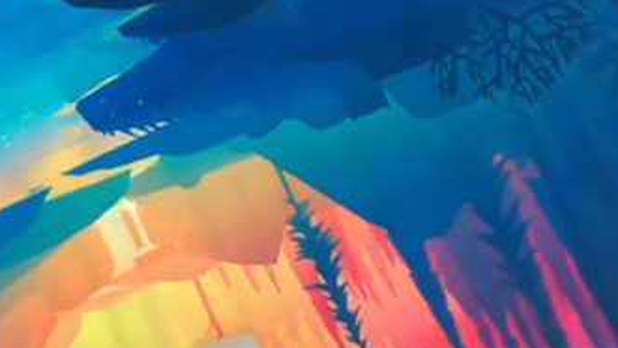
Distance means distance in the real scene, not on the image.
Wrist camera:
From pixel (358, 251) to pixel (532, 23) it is 0.136 m.
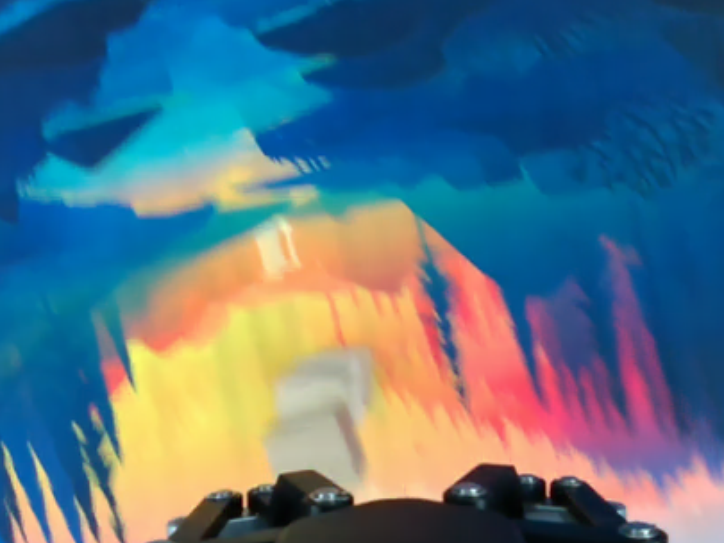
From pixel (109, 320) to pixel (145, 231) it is 0.054 m.
